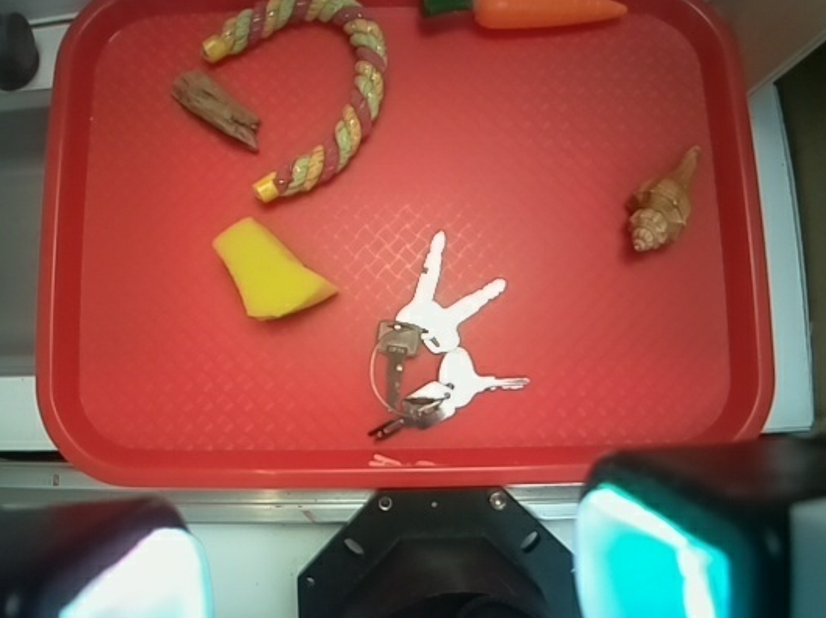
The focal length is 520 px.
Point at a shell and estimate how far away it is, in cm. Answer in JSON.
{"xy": [663, 207], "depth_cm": 30.7}
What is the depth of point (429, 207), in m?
0.319
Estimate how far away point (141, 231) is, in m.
0.315
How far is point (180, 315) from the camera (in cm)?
31.2
